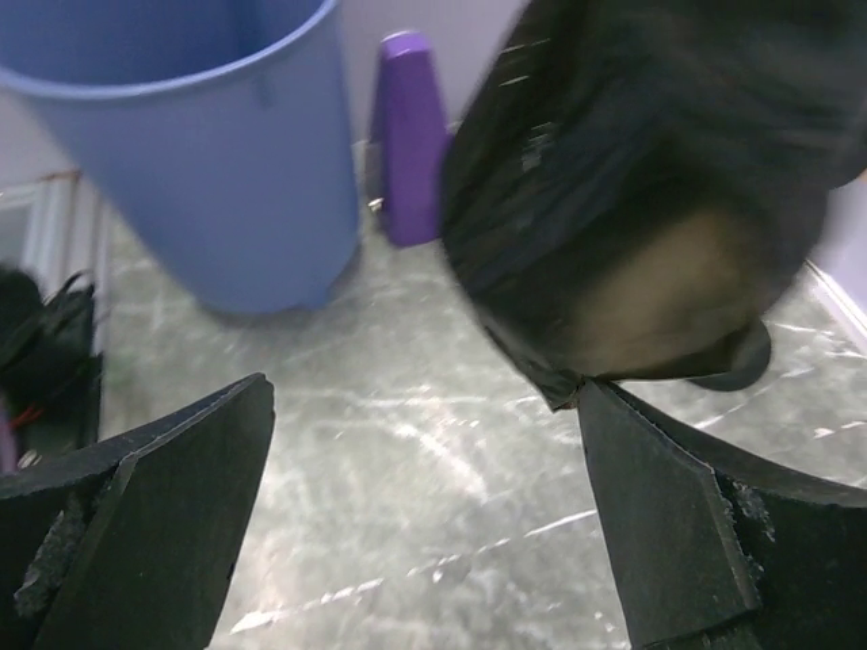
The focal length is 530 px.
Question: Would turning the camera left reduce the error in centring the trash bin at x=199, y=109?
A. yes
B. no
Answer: A

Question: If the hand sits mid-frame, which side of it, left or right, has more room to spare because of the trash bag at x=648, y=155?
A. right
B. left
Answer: B

